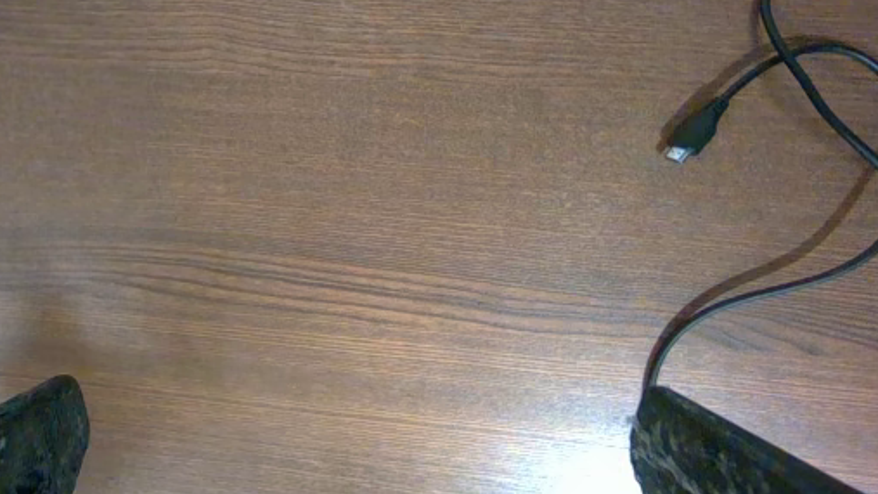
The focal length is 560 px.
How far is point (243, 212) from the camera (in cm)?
40.7
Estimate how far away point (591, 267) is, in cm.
38.8
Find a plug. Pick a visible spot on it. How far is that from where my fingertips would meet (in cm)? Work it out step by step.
Where the fingertips would meet: pixel (362, 411), depth ~ 9.5 cm
Plug: pixel (690, 137), depth ~ 37.8 cm
Forward = object depth - fingertip depth = 37.8 - 9.5 = 28.3 cm
Right of the fingertips ~ 22.1 cm
Down from the fingertips ~ -8.0 cm
Straight-line distance = sqrt(forward**2 + right**2 + down**2) = sqrt(28.3**2 + 22.1**2 + (-8.0)**2) = 36.8 cm
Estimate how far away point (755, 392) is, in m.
0.376
